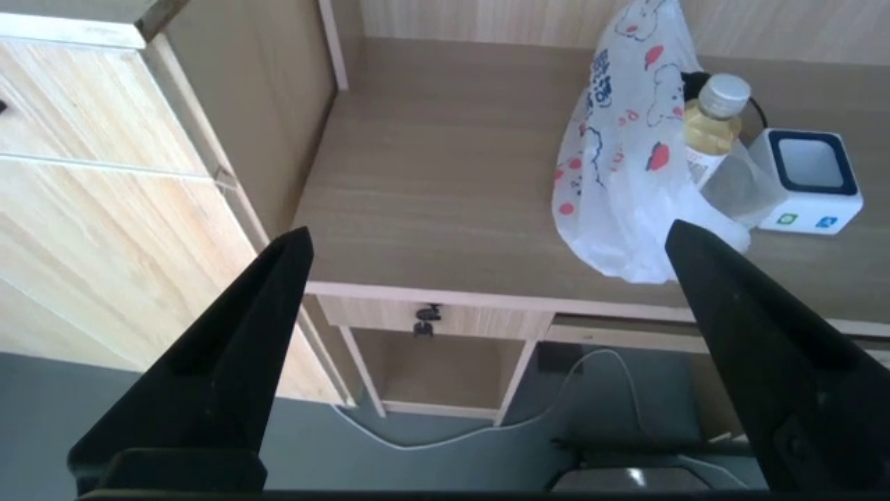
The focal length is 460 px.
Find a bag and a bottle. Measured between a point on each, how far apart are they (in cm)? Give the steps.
Bag: pixel (626, 189), depth: about 46.1 cm
Bottle: pixel (712, 123), depth: about 43.0 cm
Offset across the image: about 9.2 cm
Depth offset = 46.1 - 43.0 = 3.1 cm
Straight-line distance = sqrt(offset across the image^2 + depth offset^2) = sqrt(9.2^2 + 3.1^2) = 9.7 cm
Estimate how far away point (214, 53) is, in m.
0.396
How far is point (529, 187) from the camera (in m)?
0.579
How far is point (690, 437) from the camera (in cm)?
109.2
